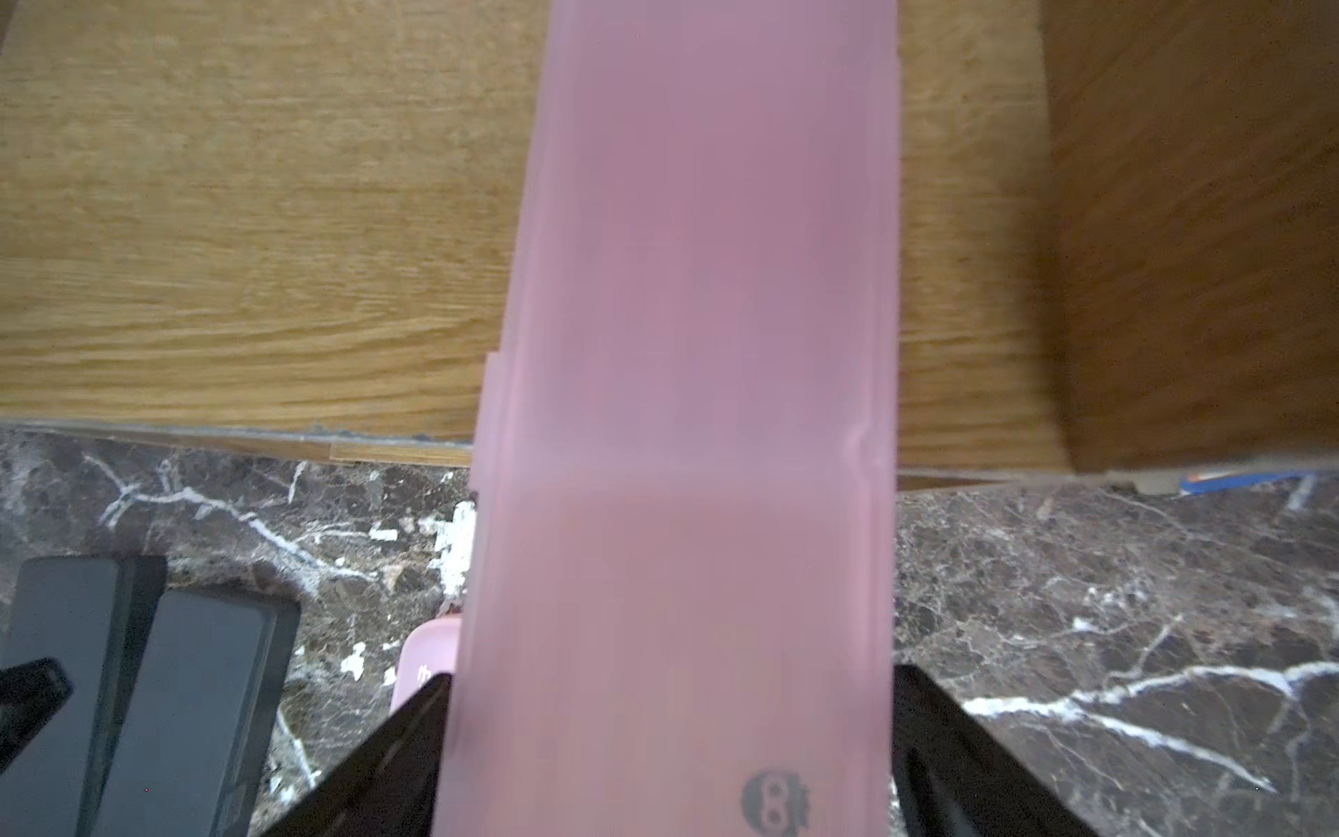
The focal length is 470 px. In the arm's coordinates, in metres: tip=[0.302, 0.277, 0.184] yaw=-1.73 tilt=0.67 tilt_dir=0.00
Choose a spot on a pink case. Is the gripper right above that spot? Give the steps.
Pink case: pixel (681, 436)
Spot straight below the gripper: (688, 687)
Offset right in the picture ≈ 0.000 m
Offset up in the picture ≈ 0.046 m
Picture right, in the arm's axes = (cos(yaw), sin(yaw)) = (cos(-1.73), sin(-1.73)) = (-0.159, -0.987)
Picture up, in the arm's axes = (-sin(yaw), cos(yaw)) = (0.987, -0.159)
Move = offset right · picture right + offset up · picture up = 0.000 · (-0.159, -0.987) + 0.046 · (0.987, -0.159) = (0.045, -0.007) m
Target = tip + move = (0.302, 0.277) + (0.045, -0.007) = (0.347, 0.270) m
Distance to move = √(0.045² + (-0.007)²) = 0.046 m
Lined up (within 0.02 m)? 0.046 ≥ 0.02, so no
